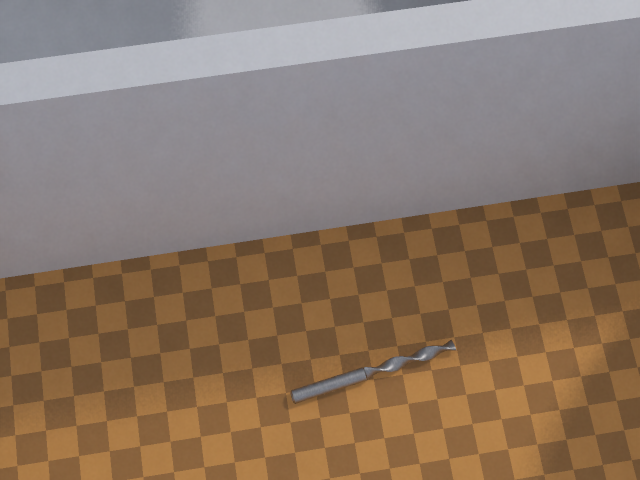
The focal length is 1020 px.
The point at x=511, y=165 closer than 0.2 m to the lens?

No.

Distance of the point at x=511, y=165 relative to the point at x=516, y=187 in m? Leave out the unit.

0.022

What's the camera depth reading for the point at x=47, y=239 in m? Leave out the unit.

0.313

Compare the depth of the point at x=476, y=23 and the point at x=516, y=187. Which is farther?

point at x=516, y=187

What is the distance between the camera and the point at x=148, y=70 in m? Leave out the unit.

0.233

